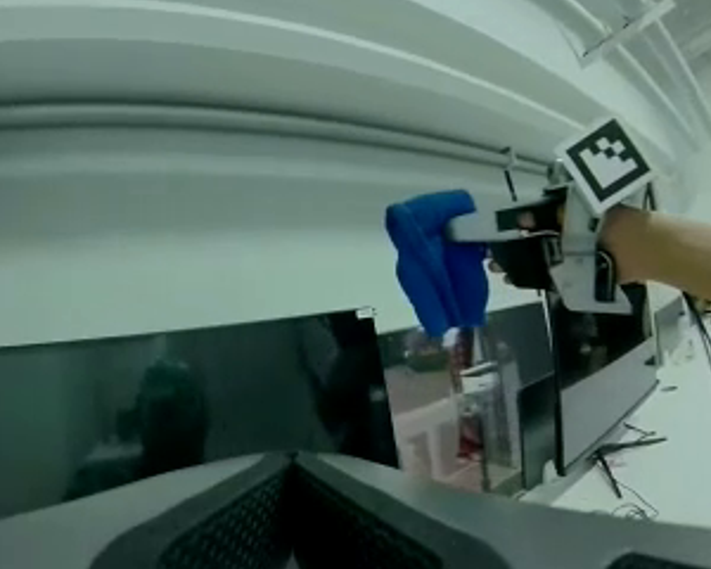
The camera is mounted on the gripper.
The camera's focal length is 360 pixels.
Question: What's the distance to the cloth at [434, 257] from the camera position (m)? Format: JSON
Answer: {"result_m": 0.373}

Question: Order the spot at [79, 228] and the spot at [456, 169] by distance to the camera: which is closest? Format: JSON
Answer: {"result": "spot at [79, 228]"}

Question: Is the spot at [193, 96] more distant from the camera than 1.6m? Format: JSON
Answer: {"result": false}

Question: Report the depth value at the spot at [72, 162]. (in m) Format: JSON
Answer: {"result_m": 0.597}

Question: Can you tell how far the spot at [449, 129] is from the camera (m)? Format: JSON
Answer: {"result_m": 1.166}

